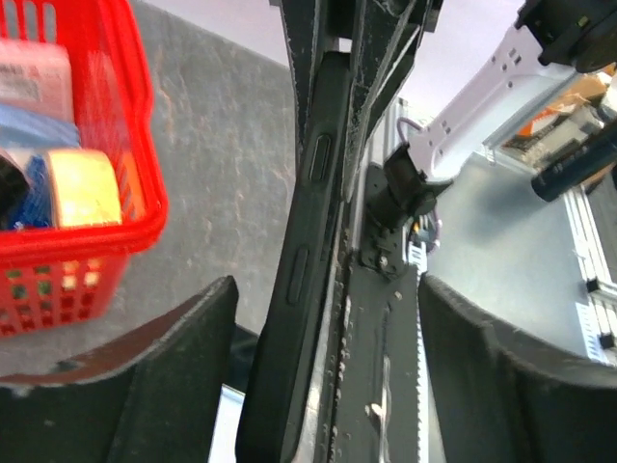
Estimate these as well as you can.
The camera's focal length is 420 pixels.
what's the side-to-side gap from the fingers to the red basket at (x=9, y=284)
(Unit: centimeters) 20.8 centimeters left
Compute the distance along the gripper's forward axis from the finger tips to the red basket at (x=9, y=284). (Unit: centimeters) 6.5 centimeters
